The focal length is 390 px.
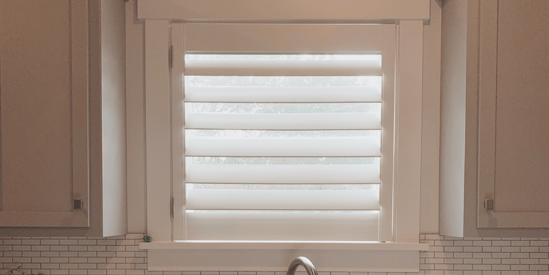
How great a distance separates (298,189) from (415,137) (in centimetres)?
54

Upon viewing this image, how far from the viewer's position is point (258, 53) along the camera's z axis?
5.44 ft

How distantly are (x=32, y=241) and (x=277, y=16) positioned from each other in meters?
1.46

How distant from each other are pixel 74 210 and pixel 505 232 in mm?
1593

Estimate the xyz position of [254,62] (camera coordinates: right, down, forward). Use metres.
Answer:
(-0.09, -0.32, 1.66)

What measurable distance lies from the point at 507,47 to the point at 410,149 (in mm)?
520

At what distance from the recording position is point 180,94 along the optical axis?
5.43 feet

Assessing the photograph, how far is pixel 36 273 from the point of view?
5.69 feet

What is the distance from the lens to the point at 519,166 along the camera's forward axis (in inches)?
56.3

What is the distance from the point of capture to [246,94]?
1646 millimetres

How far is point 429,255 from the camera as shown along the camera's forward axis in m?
1.72

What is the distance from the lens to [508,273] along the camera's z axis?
173 centimetres

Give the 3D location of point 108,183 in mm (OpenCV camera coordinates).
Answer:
(-640, 177, 1503)

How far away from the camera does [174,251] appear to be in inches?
65.8

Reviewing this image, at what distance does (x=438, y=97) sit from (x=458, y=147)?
266mm

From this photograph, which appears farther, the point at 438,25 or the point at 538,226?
the point at 438,25

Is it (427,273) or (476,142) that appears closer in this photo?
(476,142)

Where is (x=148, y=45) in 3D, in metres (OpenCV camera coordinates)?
(-0.53, -0.39, 1.65)

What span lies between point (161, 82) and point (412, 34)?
3.54 ft

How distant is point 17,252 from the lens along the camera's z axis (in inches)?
68.4
